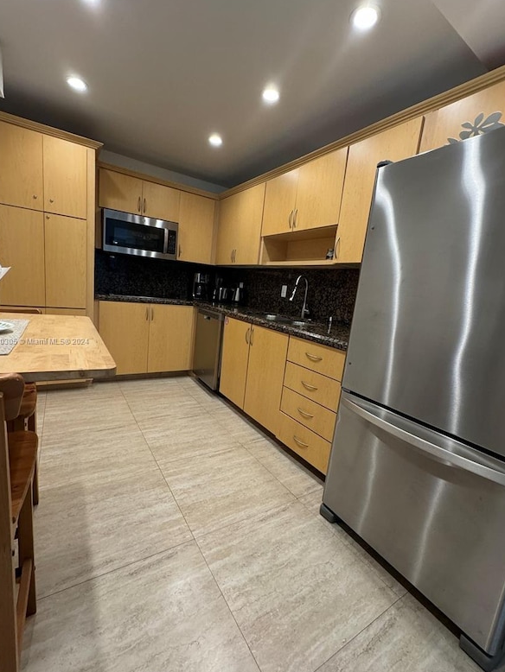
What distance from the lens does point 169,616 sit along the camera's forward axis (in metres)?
1.03

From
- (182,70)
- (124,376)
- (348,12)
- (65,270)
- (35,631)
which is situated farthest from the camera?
(124,376)

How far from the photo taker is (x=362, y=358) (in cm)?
135

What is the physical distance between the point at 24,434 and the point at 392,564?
1.52m

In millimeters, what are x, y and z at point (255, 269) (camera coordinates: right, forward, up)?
(37, 3514, 780)

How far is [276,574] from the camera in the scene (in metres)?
1.22

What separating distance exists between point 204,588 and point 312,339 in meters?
1.33

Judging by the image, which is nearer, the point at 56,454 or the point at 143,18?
the point at 143,18

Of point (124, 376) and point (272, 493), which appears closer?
point (272, 493)

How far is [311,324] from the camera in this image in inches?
99.4

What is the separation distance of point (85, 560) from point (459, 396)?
1580 mm

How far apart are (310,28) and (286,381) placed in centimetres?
192

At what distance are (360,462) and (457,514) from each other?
403 millimetres

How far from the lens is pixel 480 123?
1.12 meters

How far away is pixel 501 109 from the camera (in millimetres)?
1331

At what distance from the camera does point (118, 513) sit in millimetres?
1462

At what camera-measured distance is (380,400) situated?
127 cm

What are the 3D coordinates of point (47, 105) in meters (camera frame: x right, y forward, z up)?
(-1.65, 2.44, 1.86)

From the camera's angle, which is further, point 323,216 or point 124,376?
point 124,376

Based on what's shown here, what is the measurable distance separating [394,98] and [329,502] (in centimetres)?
246

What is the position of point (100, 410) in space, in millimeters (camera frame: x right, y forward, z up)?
(-1285, 2505, -640)

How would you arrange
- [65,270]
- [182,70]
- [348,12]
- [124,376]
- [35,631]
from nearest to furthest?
[35,631] → [348,12] → [182,70] → [65,270] → [124,376]

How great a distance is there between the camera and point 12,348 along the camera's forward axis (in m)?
0.97
